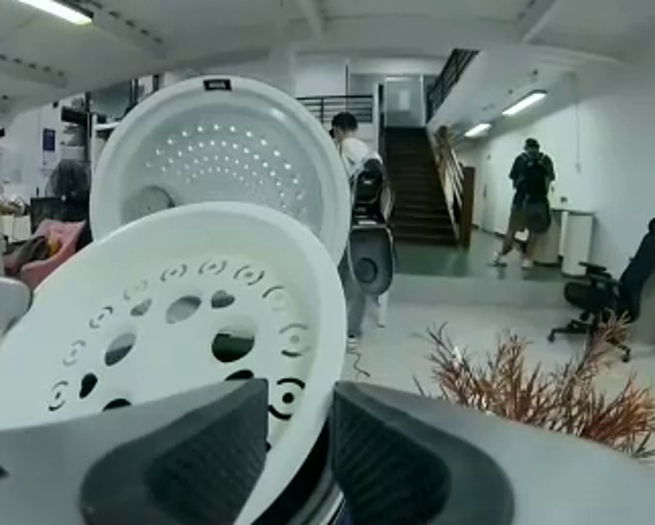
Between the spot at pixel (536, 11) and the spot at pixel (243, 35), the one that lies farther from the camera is the spot at pixel (243, 35).
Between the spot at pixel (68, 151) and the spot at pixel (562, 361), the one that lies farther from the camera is the spot at pixel (68, 151).
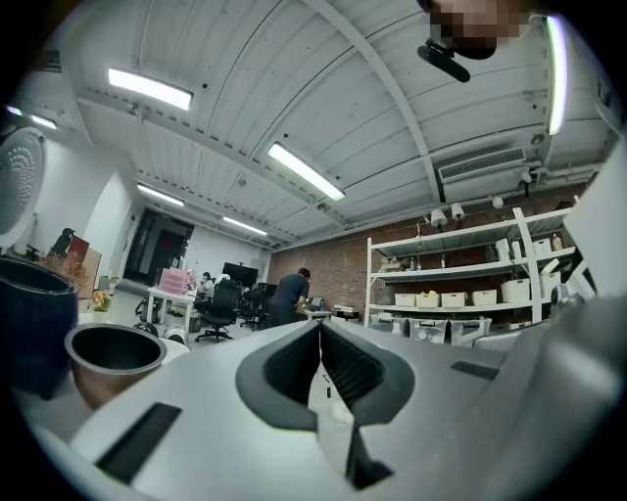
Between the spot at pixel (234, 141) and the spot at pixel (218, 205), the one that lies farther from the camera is the spot at pixel (218, 205).
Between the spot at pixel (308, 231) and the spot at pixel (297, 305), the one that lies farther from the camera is the spot at pixel (308, 231).
